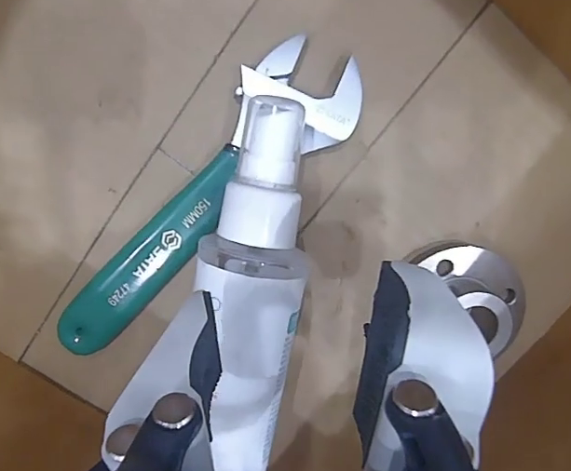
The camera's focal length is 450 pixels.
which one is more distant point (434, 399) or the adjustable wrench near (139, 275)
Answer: The adjustable wrench near (139, 275), by depth.
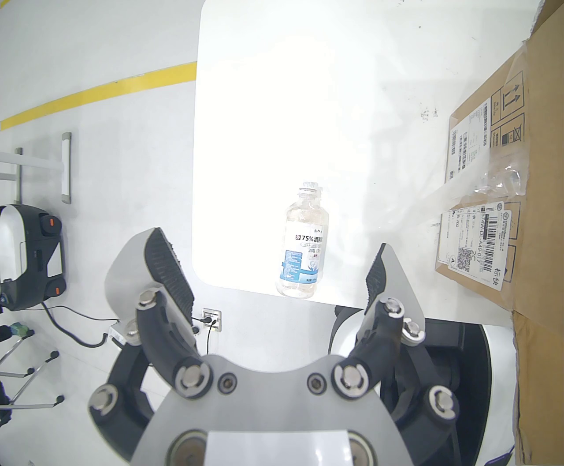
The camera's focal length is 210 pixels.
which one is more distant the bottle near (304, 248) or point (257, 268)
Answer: Point (257, 268), by depth.
